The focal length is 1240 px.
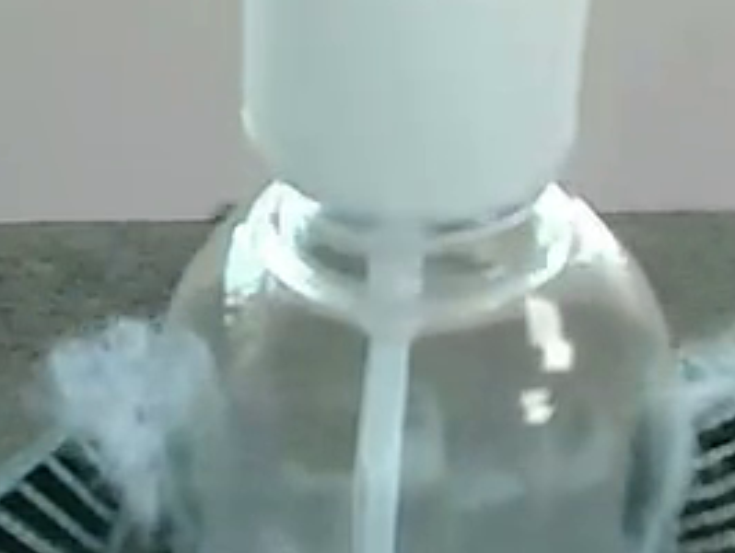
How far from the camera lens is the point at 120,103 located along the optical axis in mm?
480

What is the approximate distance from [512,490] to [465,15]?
4.1cm

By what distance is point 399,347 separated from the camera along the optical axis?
101mm

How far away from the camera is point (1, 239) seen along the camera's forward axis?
0.476 m

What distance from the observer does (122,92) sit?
478 millimetres

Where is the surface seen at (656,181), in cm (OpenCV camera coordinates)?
(14.1, -4.7, 62.5)

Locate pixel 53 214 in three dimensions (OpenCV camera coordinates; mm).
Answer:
(-126, -25, 492)

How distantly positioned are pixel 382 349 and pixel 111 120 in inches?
15.80

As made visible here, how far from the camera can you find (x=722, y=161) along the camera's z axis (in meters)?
0.637

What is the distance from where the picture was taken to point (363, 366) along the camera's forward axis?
0.101 metres

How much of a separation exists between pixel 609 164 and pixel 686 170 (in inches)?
1.86

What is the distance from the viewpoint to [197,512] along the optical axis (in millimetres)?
111

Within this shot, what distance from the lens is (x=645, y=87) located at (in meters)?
0.592

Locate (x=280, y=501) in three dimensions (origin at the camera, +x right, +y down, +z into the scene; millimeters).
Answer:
(-7, 19, 108)

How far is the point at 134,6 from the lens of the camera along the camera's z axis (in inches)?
18.22

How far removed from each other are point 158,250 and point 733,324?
9.65 inches

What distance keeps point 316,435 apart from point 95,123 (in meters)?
0.396
